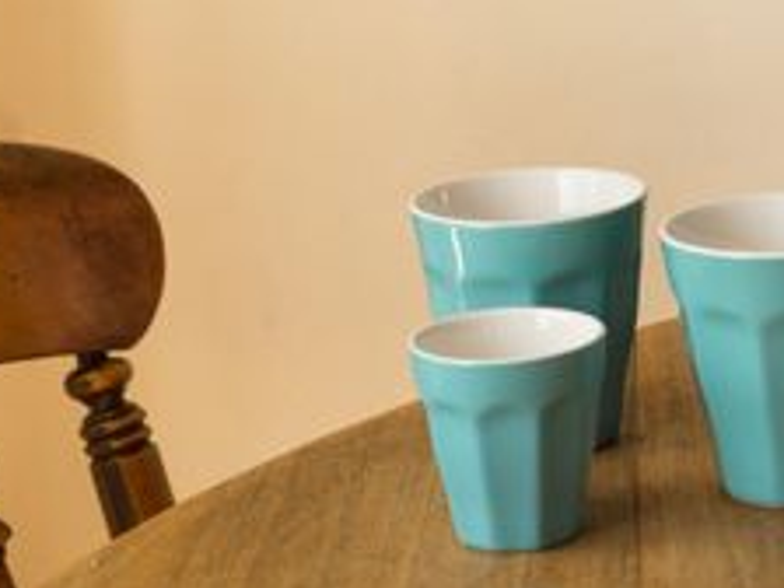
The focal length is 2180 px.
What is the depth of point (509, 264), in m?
0.852
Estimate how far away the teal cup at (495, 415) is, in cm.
75.8
